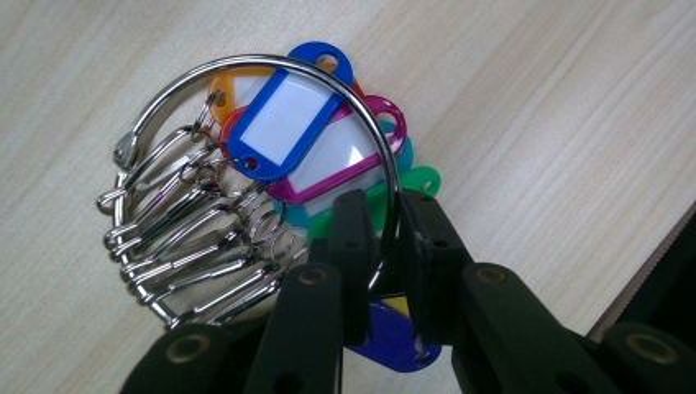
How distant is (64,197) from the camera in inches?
4.24

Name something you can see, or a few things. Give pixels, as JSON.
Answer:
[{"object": "large metal key ring", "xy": [271, 58]}]

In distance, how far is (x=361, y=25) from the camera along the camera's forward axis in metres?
0.12

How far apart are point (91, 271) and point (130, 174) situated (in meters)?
0.03

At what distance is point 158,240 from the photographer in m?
0.11

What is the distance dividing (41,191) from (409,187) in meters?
0.11

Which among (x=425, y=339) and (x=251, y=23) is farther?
(x=251, y=23)

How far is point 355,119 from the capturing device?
4.34 inches

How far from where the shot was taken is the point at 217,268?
11.9 centimetres

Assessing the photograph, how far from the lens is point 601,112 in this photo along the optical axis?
0.449 ft

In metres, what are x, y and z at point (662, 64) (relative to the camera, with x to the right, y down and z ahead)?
(0.123, -0.052, 0.139)

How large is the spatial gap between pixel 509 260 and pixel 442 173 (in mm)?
45

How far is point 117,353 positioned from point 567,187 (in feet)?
0.57

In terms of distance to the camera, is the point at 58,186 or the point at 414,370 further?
the point at 414,370

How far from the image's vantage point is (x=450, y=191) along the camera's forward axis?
13.0cm

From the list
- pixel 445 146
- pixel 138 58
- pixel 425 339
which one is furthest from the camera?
pixel 445 146

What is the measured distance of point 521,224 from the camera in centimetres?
13.7

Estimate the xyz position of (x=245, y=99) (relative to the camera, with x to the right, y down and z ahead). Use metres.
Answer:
(-0.032, -0.031, 0.112)
